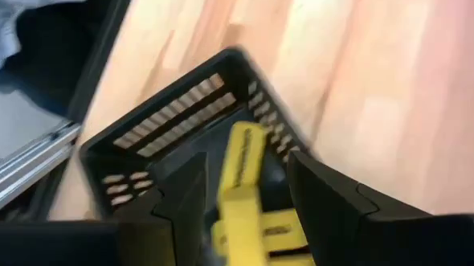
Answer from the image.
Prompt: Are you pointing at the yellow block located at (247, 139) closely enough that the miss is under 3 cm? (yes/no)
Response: Yes

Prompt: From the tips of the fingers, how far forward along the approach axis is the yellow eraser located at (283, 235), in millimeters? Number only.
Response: 27

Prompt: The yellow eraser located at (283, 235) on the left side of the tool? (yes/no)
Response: No

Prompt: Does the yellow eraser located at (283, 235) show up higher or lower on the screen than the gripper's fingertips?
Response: Lower

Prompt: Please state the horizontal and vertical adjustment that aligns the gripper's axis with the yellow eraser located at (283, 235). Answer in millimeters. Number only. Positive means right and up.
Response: [23, -65]

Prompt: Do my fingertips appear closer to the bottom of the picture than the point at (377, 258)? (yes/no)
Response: No

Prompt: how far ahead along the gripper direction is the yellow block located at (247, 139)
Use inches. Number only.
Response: 2.2

